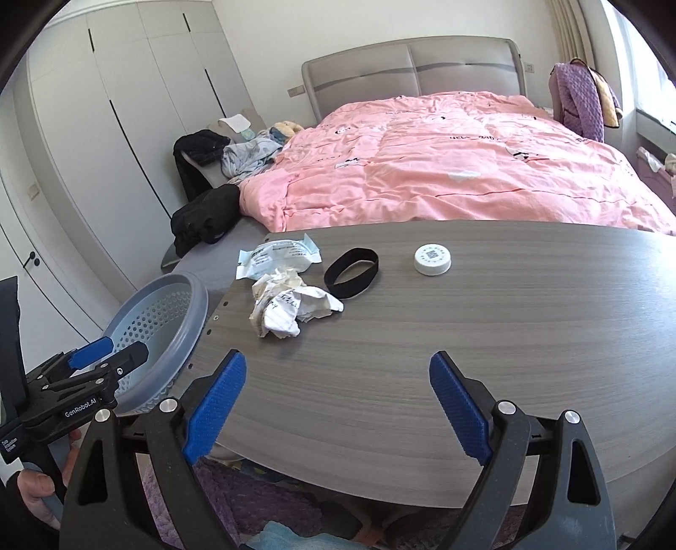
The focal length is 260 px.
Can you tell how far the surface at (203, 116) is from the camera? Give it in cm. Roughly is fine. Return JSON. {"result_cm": 157}
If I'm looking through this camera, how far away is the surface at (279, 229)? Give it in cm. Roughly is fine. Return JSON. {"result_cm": 65}
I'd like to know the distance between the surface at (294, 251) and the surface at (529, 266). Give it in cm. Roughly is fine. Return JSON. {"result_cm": 27}
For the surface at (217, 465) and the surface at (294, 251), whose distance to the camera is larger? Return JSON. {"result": "surface at (217, 465)"}
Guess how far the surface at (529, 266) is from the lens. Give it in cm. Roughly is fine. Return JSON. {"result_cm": 22}
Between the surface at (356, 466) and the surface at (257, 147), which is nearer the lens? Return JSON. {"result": "surface at (356, 466)"}
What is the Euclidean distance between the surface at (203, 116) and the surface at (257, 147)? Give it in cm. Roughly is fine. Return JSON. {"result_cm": 74}
